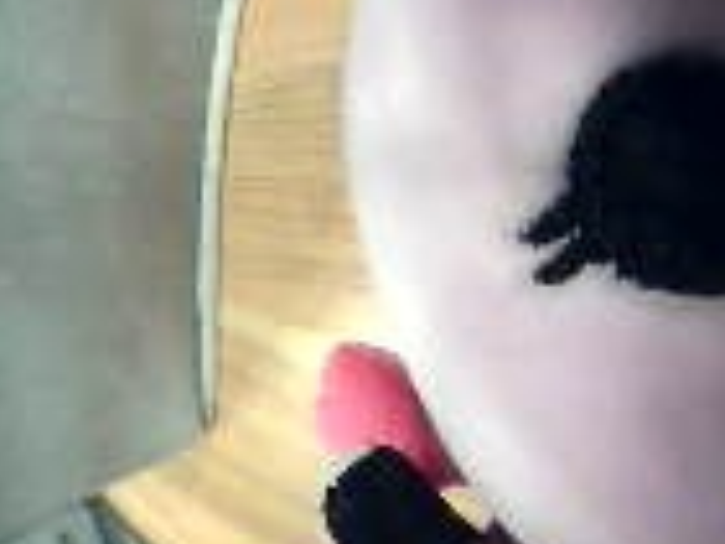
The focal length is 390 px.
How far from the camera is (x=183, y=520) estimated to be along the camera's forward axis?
0.664 feet

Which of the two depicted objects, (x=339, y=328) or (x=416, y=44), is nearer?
(x=416, y=44)

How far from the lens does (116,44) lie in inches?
3.88

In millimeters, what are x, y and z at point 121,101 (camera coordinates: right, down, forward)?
(-76, -53, 105)

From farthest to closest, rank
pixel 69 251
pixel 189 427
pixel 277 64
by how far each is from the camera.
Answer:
pixel 189 427 → pixel 277 64 → pixel 69 251

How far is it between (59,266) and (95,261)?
0.47 inches

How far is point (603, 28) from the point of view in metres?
0.018

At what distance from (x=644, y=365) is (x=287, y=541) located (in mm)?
184

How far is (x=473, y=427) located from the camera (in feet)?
0.097

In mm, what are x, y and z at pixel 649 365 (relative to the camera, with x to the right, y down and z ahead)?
(16, 5, 18)

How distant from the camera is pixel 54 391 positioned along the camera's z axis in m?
0.099

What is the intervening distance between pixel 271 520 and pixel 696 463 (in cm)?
18.2

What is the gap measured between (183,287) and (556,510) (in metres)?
0.141

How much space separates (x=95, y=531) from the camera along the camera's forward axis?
2432mm

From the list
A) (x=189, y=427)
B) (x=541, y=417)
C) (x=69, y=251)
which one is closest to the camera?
(x=541, y=417)

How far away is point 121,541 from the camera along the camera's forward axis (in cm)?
233.6

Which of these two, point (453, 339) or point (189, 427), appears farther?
point (189, 427)

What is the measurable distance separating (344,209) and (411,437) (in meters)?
0.075

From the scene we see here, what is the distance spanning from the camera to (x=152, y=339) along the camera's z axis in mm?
130

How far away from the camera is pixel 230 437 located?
16.2cm

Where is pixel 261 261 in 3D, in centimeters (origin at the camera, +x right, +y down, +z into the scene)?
(-3.7, -0.4, 14.0)

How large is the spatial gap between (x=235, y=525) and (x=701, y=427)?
214 mm

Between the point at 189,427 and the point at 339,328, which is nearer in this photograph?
the point at 339,328
